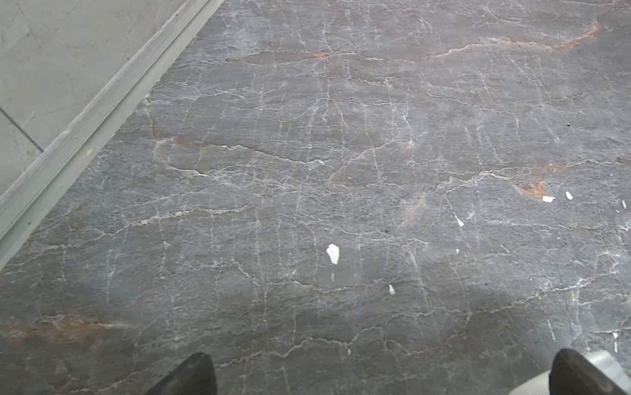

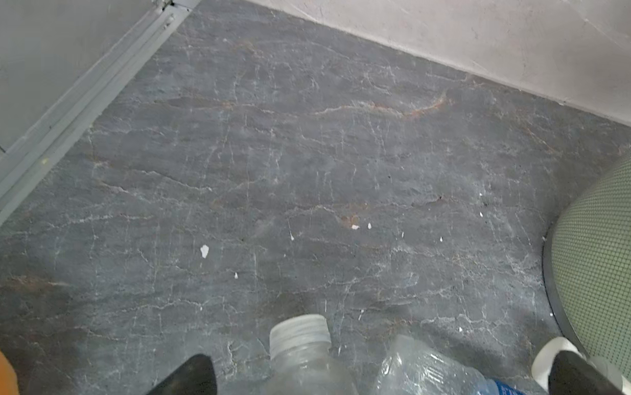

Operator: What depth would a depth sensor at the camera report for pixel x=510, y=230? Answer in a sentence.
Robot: The photo places pixel x=510, y=230 at a depth of 332mm.
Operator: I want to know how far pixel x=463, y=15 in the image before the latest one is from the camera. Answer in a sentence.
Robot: Pixel x=463, y=15 in the image before the latest one lies at roughly 287mm from the camera.
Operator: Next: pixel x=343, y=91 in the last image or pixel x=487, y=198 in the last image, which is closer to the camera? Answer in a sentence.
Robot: In the comparison between pixel x=343, y=91 in the last image and pixel x=487, y=198 in the last image, the closer to the camera is pixel x=487, y=198 in the last image.
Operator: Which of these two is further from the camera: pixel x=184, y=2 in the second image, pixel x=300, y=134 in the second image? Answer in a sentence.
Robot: Of pixel x=184, y=2 in the second image and pixel x=300, y=134 in the second image, the more remote from the camera is pixel x=184, y=2 in the second image.
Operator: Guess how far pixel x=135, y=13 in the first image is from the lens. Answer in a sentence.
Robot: The camera sees pixel x=135, y=13 in the first image at a depth of 346mm.
